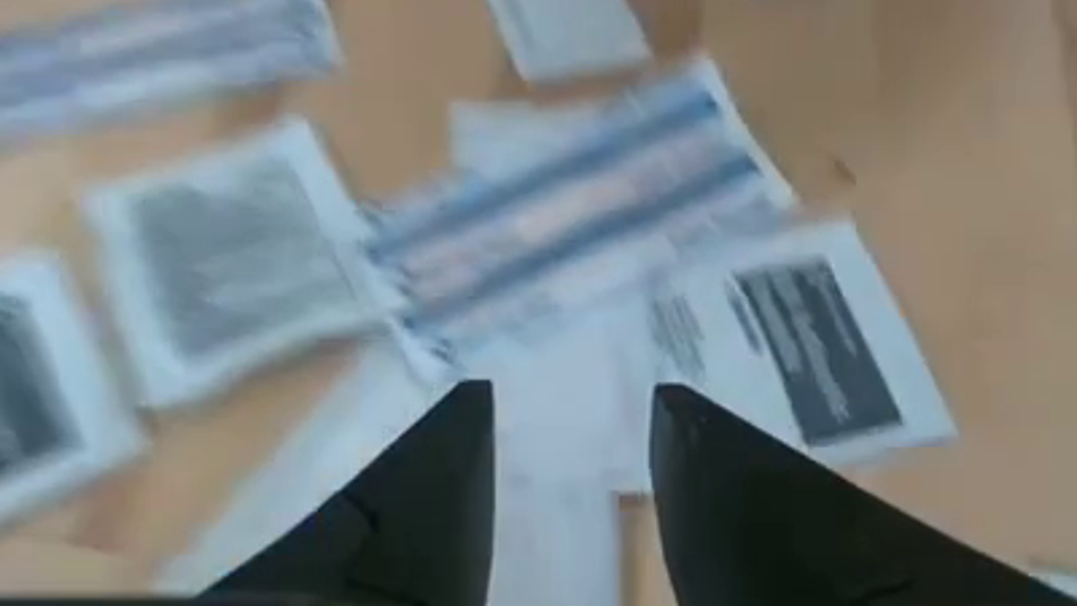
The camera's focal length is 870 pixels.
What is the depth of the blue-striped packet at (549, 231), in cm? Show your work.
Actual size ≈ 8.5 cm
Endpoints: (402, 299), (752, 138)
Size in the image = √((752 − 402)² + (299 − 138)²) = 385 px
Depth = focal length × actual size ÷ size in the image = 870 × 8.5 ÷ 385 = 19.2 cm
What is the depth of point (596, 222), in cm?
18.5
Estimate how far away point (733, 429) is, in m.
0.09
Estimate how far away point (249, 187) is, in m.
0.19
